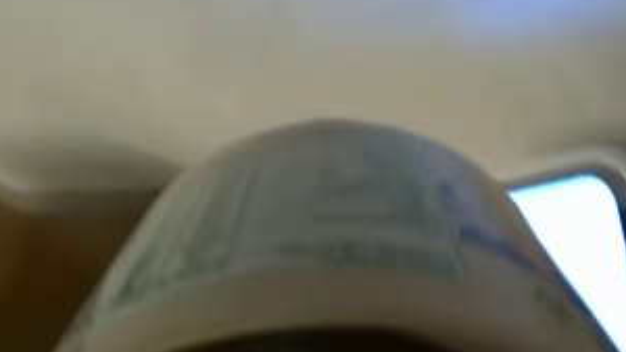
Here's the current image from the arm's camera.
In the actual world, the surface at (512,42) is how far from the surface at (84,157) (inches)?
18.6

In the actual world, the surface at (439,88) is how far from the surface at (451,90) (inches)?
0.2

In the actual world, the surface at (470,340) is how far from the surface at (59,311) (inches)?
26.3

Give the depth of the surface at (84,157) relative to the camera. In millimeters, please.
633

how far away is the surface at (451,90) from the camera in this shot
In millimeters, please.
304

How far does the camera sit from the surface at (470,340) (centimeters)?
6.4

